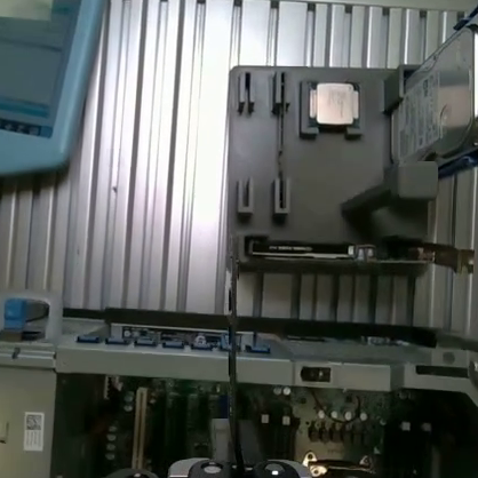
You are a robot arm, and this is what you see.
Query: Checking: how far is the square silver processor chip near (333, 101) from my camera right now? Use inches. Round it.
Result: ~18 in.
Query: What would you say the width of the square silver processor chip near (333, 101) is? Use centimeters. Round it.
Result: ~5 cm.
